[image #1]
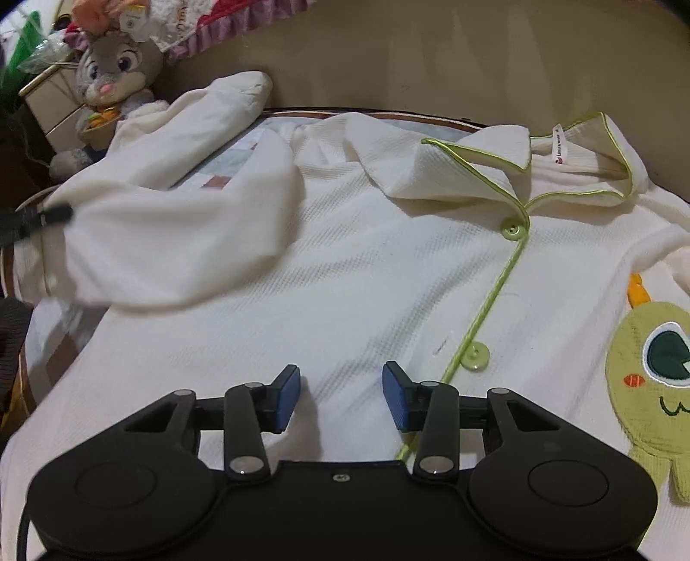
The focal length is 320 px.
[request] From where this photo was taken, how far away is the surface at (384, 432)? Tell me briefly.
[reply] I'd estimate 5.2in.
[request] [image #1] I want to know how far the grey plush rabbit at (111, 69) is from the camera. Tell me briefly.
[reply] The grey plush rabbit at (111, 69) sits about 15.6in away.
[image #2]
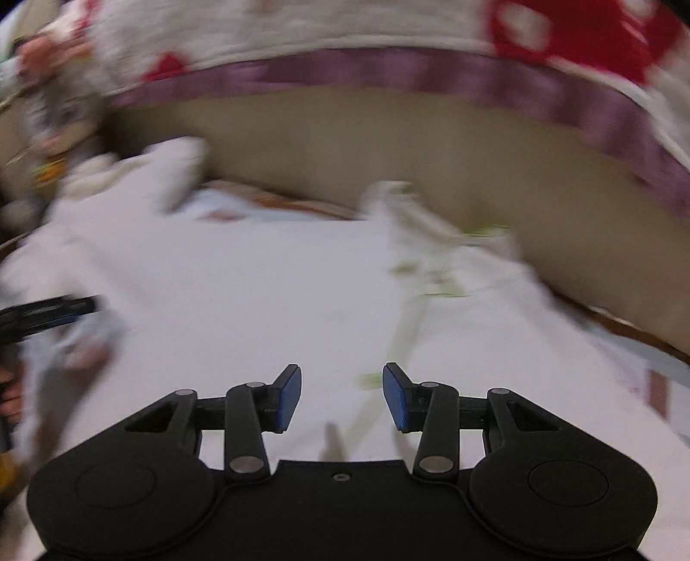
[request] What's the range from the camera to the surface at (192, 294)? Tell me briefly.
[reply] 13.8in from the camera.
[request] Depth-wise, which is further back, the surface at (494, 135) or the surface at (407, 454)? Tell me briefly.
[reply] My answer is the surface at (494, 135).
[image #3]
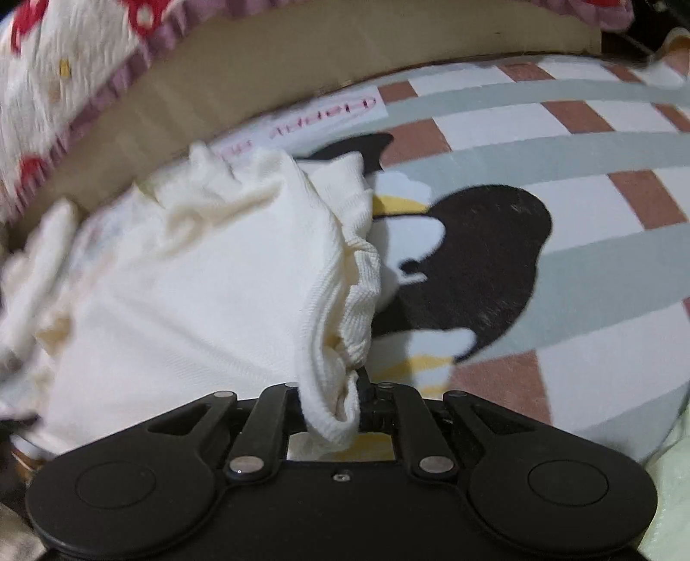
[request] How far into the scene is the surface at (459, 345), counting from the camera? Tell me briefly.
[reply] Close to 7.0in.
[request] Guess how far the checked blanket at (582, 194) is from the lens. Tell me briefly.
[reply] Depth: 7.7in.
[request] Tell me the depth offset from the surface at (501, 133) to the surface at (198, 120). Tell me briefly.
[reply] Close to 7.7in.
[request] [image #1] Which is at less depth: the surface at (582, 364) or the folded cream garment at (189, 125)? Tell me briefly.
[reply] Pretty sure it's the surface at (582, 364).
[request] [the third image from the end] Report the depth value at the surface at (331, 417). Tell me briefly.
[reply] Close to 5.7in.
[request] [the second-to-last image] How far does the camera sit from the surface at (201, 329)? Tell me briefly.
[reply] Its depth is about 12.6in.
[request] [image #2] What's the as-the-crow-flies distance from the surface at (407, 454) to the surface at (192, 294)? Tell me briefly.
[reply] Around 11.4in, point to point.
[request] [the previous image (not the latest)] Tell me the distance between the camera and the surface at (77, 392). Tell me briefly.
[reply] The camera is 10.8in from the surface at (77, 392).
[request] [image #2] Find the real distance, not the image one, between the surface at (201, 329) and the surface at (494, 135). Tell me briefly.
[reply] About 13.8in.
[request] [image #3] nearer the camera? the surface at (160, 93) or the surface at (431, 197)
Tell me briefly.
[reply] The closer one is the surface at (431, 197).
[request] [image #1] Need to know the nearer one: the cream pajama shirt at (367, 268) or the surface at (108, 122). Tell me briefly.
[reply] The nearer one is the cream pajama shirt at (367, 268).
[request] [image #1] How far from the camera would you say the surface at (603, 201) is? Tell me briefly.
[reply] Depth: 6.9in.
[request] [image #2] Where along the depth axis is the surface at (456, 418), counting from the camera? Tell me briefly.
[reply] It's 3.0in away.
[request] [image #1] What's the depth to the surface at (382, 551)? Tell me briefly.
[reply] Around 1.5in.
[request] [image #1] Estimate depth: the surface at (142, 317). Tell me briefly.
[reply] About 8.5in from the camera.
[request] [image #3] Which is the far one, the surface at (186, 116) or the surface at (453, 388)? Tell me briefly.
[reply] It's the surface at (186, 116).
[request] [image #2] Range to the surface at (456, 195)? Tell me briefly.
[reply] Roughly 12.4in from the viewpoint.
